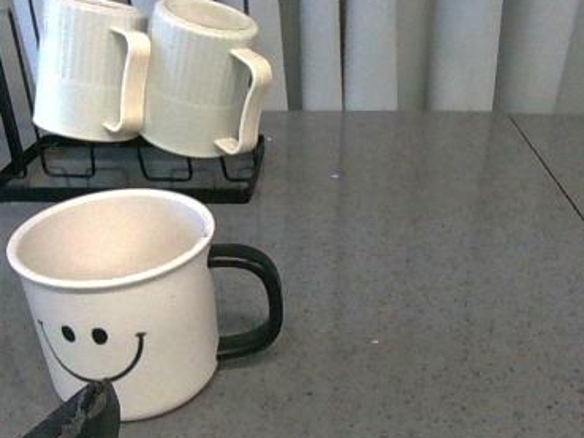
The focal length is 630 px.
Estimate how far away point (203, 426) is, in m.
0.307
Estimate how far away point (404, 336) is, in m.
0.365
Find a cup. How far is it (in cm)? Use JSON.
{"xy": [132, 282], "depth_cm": 26.6}
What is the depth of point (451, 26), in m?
0.697
